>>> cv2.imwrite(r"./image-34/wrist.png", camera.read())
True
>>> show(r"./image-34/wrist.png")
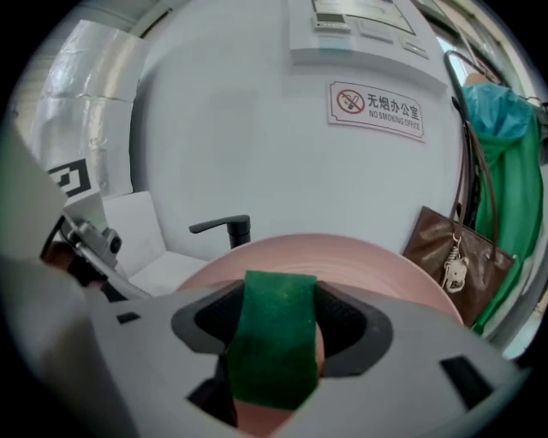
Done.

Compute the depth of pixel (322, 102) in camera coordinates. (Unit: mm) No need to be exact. 220
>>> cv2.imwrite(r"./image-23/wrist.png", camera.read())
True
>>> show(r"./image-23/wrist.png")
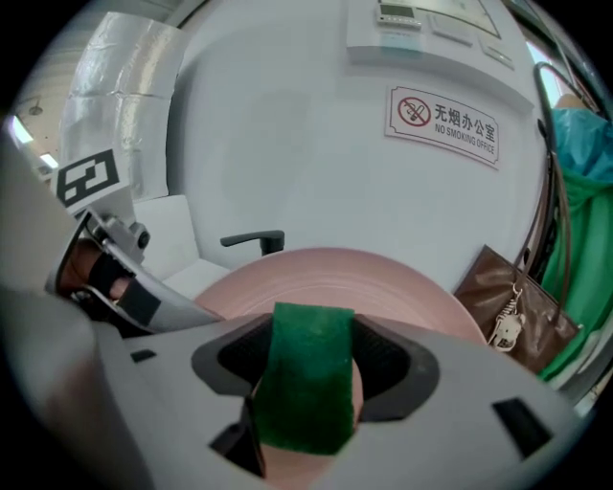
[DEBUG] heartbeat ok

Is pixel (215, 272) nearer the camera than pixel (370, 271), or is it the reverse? pixel (370, 271)
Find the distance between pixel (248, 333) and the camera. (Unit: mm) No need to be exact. 74
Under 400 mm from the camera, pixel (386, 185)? Yep
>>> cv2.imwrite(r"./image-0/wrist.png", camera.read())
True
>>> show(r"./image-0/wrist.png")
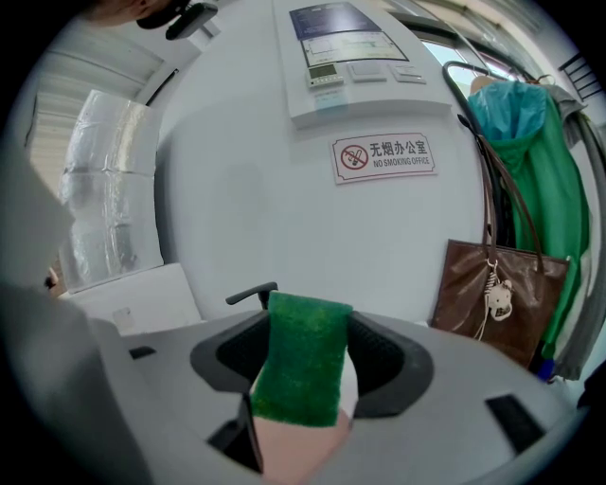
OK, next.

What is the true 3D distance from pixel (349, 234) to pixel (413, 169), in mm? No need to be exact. 223
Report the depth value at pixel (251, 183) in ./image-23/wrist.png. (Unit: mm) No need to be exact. 332
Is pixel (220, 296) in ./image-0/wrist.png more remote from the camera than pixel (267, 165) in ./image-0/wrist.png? Yep
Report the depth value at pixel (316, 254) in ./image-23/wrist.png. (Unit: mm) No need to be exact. 136
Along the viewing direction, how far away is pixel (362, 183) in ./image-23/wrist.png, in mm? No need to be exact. 256
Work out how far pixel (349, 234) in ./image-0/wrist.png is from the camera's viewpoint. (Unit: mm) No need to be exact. 323
